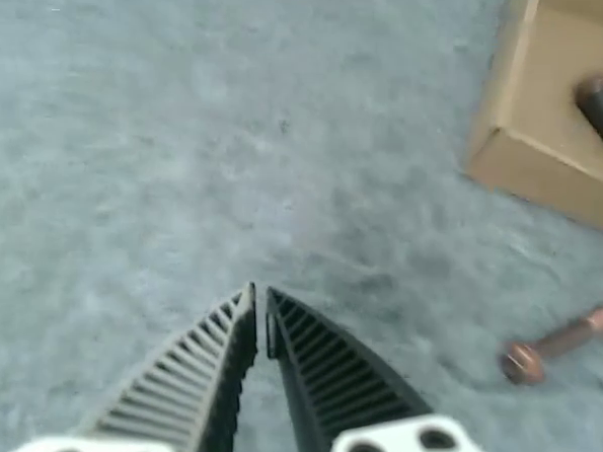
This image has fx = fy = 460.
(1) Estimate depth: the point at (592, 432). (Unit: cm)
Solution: That's 20.6 cm.
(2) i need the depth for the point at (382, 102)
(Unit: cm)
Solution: Roughly 26.0 cm from the viewpoint.
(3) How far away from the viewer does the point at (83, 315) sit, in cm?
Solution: Maybe 21.5 cm.
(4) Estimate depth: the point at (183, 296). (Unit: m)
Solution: About 0.218 m.
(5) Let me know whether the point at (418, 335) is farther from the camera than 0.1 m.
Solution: yes
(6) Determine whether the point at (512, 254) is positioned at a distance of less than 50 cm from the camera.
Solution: yes
